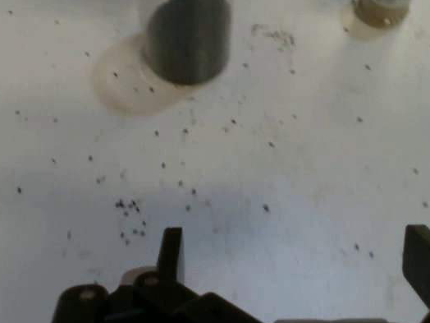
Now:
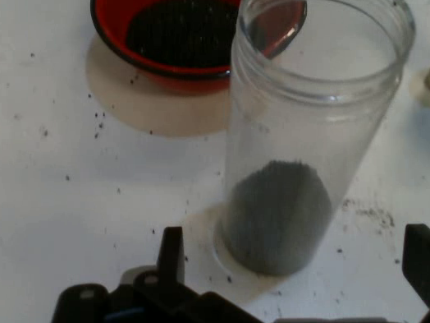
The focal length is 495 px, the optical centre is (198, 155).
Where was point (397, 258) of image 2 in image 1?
[292, 69]
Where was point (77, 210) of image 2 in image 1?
[20, 39]
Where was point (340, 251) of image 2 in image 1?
[245, 65]
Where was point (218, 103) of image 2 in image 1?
out of view
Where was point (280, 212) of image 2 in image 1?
[176, 8]
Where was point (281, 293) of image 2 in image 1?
[195, 98]
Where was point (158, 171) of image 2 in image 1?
[92, 5]
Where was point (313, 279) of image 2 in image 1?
[222, 88]
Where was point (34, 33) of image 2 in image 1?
out of view
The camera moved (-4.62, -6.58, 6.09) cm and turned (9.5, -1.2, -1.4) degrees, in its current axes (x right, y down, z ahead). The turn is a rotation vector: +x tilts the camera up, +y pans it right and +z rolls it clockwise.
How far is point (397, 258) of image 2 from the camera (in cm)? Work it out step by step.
In image 1: (292, 69)
Lens distortion: small
With the camera's turn undone = (292, 69) rotated by (-9.5, 1.2, 1.4) degrees = (302, 154)
Shift in y = 154 - 258 = -104 px
Pixels from centre = 154 - 155 = -1 px
Depth = (focal length × move down - pixels from centre × move ahead) / shift = (495 × (-6.58) - (-1) × 6.09) / (-104) = (-3257.1 - (-6.09)) / (-104) = -3251.01 / (-104) = 31.3 cm
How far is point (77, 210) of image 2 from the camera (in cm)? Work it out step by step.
In image 1: (20, 39)
Lens distortion: small
With the camera's turn undone = (20, 39) rotated by (-9.5, 1.2, 1.4) degrees = (38, 120)
Shift in y = 120 - 210 = -90 px
Pixels from centre = 120 - 155 = -35 px
Depth = (focal length × move down - pixels from centre × move ahead) / shift = (495 × (-6.58) - (-35) × 6.09) / (-90) = (-3257.1 - (-213.15)) / (-90) = -3043.95 / (-90) = 33.8 cm
